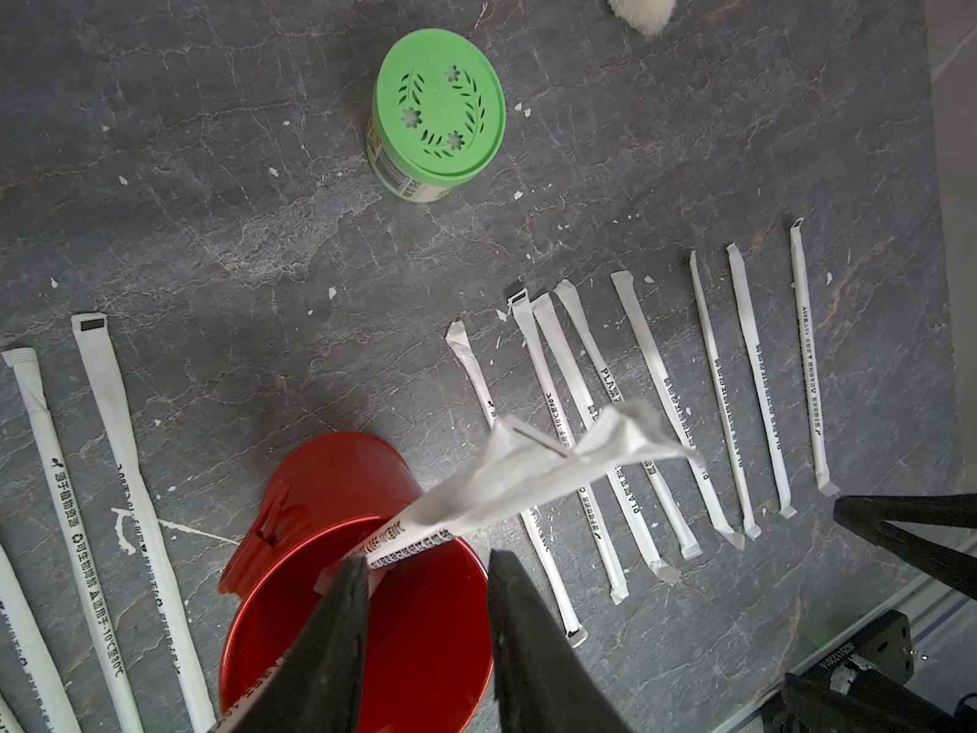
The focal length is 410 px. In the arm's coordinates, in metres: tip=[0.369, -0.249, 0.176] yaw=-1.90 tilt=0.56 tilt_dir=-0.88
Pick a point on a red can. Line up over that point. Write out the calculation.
Red can: at (342, 484)
Going straight down, the gripper lands at: (356, 458)
Error right in the image: about -0.010 m
Error up in the image: about -0.001 m
Image right, in the arm's axes = (cos(yaw), sin(yaw)) = (cos(-1.90), sin(-1.90)) = (-0.323, -0.946)
Image up, in the arm's axes = (-sin(yaw), cos(yaw)) = (0.946, -0.323)
Move = error right * image right + error up * image up = -0.010 * (-0.323, -0.946) + (-0.001) * (0.946, -0.323) = (0.002, 0.010) m
Goal = tip + move = (0.369, -0.249) + (0.002, 0.010) = (0.371, -0.239) m
Distance to move = sqrt(0.002^2 + 0.010^2) = 0.010 m
Already lined up (within 0.02 m)? 0.010 < 0.02, so yes
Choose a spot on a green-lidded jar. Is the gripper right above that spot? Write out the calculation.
Green-lidded jar: at (436, 120)
Going straight down, the gripper lands at: (356, 458)
Error right in the image: about 0.038 m
Error up in the image: about 0.157 m
Image right, in the arm's axes = (cos(yaw), sin(yaw)) = (cos(-1.90), sin(-1.90)) = (-0.323, -0.946)
Image up, in the arm's axes = (-sin(yaw), cos(yaw)) = (0.946, -0.323)
Move = error right * image right + error up * image up = 0.038 * (-0.323, -0.946) + 0.157 * (0.946, -0.323) = (0.136, -0.087) m
Goal = tip + move = (0.369, -0.249) + (0.136, -0.087) = (0.505, -0.336) m
Distance to move = sqrt(0.136^2 + (-0.087)^2) = 0.161 m
Lined up (within 0.02 m)? 0.161 >= 0.02, so no
